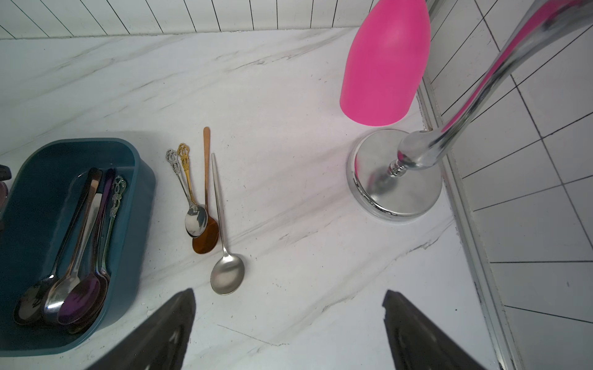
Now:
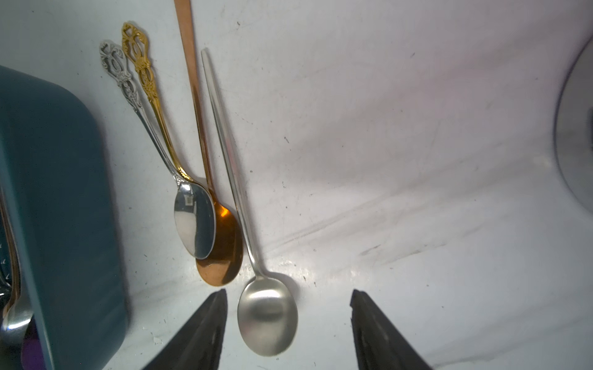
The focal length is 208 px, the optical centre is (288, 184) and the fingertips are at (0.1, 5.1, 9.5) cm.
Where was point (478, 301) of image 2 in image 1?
[338, 261]
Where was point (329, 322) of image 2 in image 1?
[263, 283]
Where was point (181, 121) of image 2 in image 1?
[197, 179]
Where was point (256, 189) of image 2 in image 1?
[228, 209]
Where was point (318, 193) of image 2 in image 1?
[258, 209]
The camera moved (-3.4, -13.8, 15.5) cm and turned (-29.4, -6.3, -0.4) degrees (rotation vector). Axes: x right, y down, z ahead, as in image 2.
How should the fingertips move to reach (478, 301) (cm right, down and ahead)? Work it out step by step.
Match in image 1: (338, 261)
Lens distortion: small
With the camera's turn undone = (338, 261) rotated by (29.4, 6.3, 0.4) degrees = (360, 152)
Parallax in y = 152 − 301 = -149 px
Pixels from centre = 152 − 184 = -32 px
Depth = (focal length × move down − pixels from centre × move ahead) ÷ parallax = (208 × (-13.8) − (-32) × 15.5) ÷ (-149) = (-2870.4 − (-496)) ÷ (-149) = -2374.4 ÷ (-149) = 15.9 cm
Right of the camera ≈ 14.6 cm
Down from the camera ≈ 8.4 cm
Offset = (right, down, depth) − fingertips = (14.6, 8.4, 15.9) − (0.1, 5.1, 9.5) = (14.5, 3.3, 6.4) cm
If I closed now, would that point be between the fingertips? no
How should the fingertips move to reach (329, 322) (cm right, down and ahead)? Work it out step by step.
Match in image 1: (263, 283)
Lens distortion: small
With the camera's turn undone = (263, 283) rotated by (29.4, 6.3, 0.4) degrees = (287, 169)
Parallax in y = 169 − 322 = -153 px
Pixels from centre = 169 − 184 = -15 px
Depth = (focal length × move down − pixels from centre × move ahead) ÷ parallax = (208 × (-13.8) − (-15) × 15.5) ÷ (-153) = (-2870.4 − (-232.5)) ÷ (-153) = -2637.9 ÷ (-153) = 17.2 cm
Right of the camera ≈ 3.5 cm
Down from the camera ≈ 10.6 cm
Offset = (right, down, depth) − fingertips = (3.5, 10.6, 17.2) − (0.1, 5.1, 9.5) = (3.4, 5.5, 7.7) cm
If I closed now, would that point be between the fingertips? no
